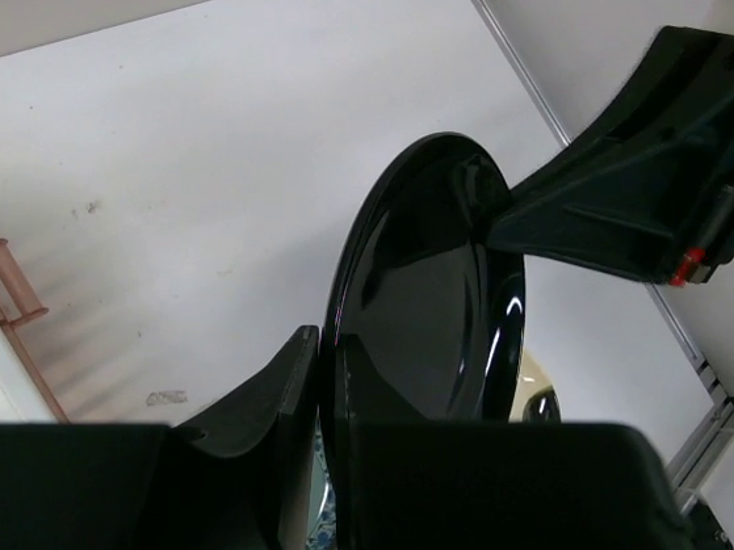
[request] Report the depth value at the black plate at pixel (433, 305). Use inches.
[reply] 7.9 in.
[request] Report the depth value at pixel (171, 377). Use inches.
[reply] 16.1 in.
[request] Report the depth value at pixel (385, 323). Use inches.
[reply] 6.8 in.
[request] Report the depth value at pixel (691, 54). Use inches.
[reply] 8.4 in.
